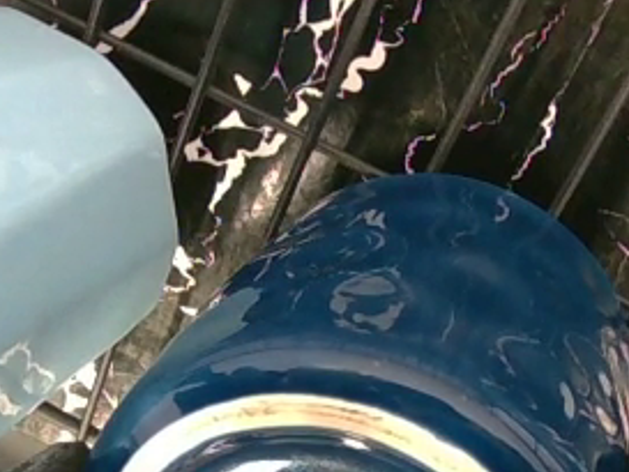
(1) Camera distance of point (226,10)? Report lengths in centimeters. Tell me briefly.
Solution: Looking through the camera, point (226,10) is about 21.5 centimeters away.
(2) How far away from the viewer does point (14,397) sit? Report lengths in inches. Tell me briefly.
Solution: The z-distance from the camera to point (14,397) is 5.6 inches.
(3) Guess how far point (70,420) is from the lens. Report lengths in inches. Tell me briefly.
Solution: From where the picture was taken, point (70,420) is about 10.4 inches away.
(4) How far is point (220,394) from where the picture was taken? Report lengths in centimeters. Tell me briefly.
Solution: Seen from the camera, point (220,394) lies at a depth of 11.9 centimeters.
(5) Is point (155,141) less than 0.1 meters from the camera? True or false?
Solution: false
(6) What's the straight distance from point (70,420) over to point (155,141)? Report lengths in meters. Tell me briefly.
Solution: The estimated distance from point (155,141) to point (70,420) is 0.109 meters.
